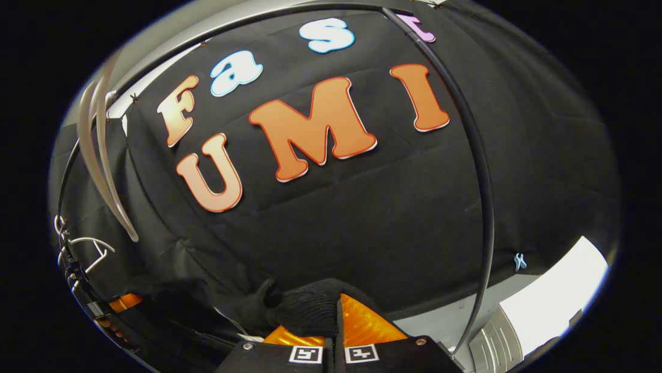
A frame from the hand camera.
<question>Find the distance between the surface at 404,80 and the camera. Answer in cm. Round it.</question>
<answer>58 centimeters</answer>
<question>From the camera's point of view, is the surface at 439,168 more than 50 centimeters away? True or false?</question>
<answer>true</answer>
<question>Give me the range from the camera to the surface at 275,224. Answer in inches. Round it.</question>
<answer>28 inches</answer>
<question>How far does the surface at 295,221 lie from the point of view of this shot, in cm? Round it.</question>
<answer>71 centimeters</answer>
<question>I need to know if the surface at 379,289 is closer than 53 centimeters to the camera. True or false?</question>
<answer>false</answer>
